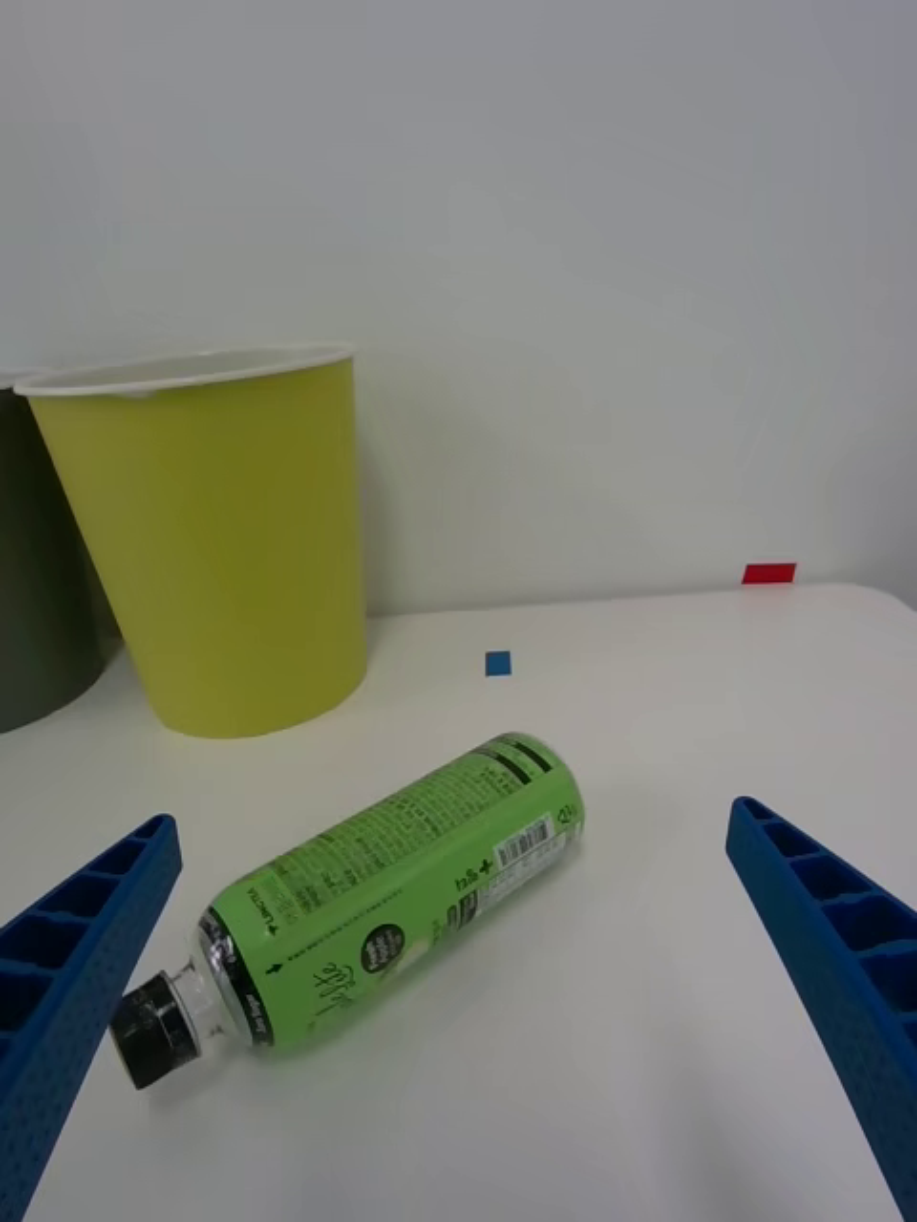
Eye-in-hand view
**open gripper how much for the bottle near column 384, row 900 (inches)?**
2.5 in

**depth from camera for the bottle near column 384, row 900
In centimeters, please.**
28.8 cm

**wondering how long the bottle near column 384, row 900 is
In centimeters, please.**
20.7 cm

